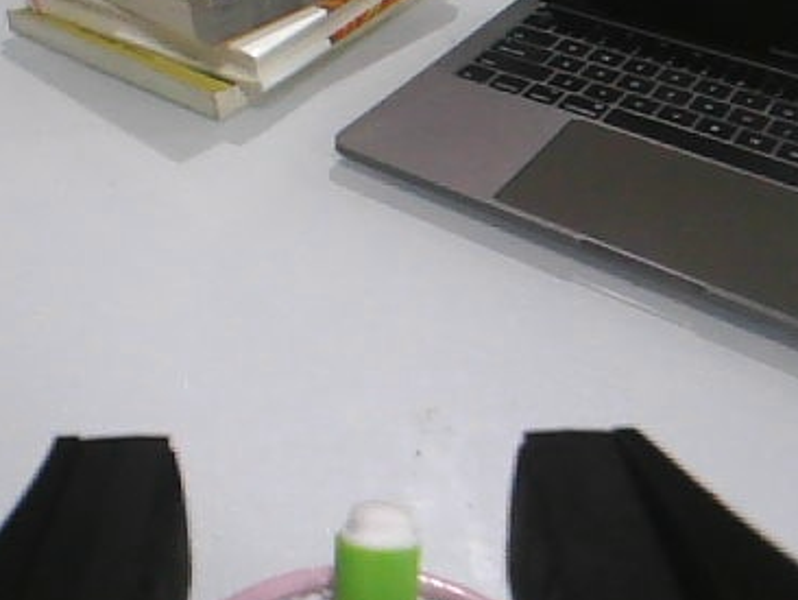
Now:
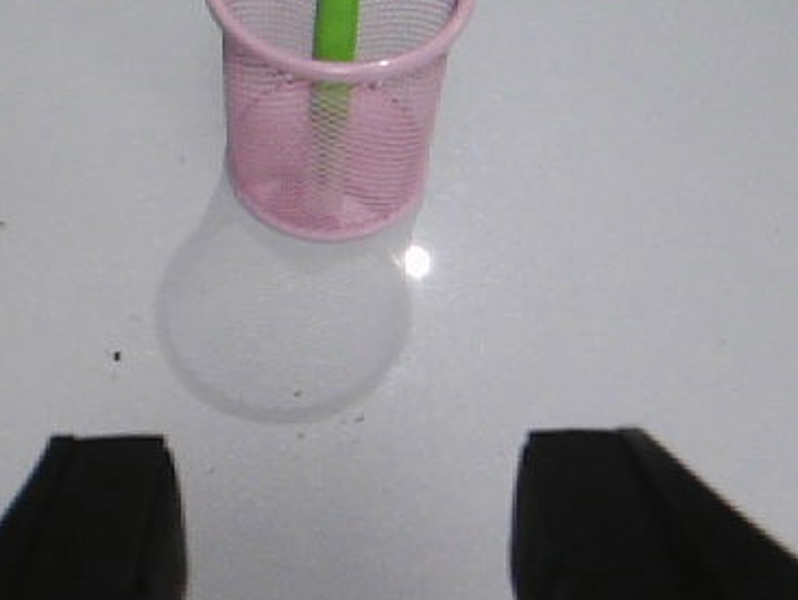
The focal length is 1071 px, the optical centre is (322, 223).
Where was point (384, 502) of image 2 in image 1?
out of view
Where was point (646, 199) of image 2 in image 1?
out of view
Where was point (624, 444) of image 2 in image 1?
on the gripper
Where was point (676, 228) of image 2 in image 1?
out of view
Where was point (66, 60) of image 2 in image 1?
out of view
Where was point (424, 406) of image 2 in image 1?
out of view
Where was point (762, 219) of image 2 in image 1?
out of view
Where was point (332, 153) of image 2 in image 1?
out of view
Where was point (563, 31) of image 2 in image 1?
out of view
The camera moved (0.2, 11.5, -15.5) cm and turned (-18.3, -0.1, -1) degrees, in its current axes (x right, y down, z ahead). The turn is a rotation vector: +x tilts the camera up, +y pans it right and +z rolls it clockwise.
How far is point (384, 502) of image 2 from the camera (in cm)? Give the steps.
Same point in image 1: out of view, so can't triangulate
Depth: about 35.3 cm
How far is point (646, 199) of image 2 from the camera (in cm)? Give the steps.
Same point in image 1: out of view, so can't triangulate
Depth: about 42.8 cm
